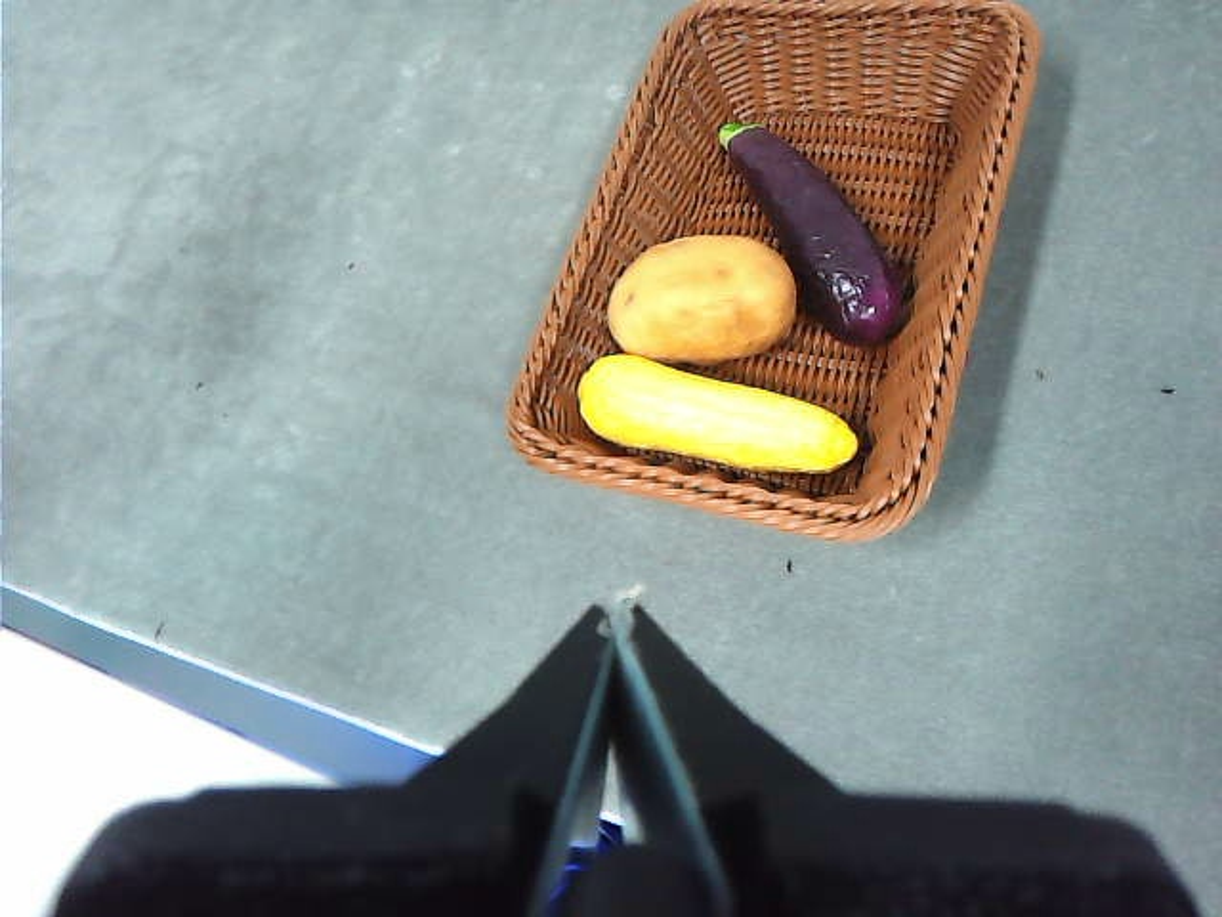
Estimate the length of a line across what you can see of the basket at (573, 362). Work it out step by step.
Real size ~ 19.3 cm
Edge pixels: (595, 191), (983, 288)
Apparent size = sqrt((983 - 595)**2 + (288 - 191)**2) = 400 px
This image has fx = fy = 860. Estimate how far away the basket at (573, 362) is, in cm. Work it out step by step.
Depth = focal length * real size / apparent size = 860 * 19.3 / 400 = 41.5 cm
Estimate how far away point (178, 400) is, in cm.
54.5
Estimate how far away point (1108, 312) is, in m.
0.409
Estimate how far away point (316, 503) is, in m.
0.486
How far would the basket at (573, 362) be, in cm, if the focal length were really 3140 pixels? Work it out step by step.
Depth = focal length * real size / apparent size = 3140 * 19.3 / 400 = 151.5 cm
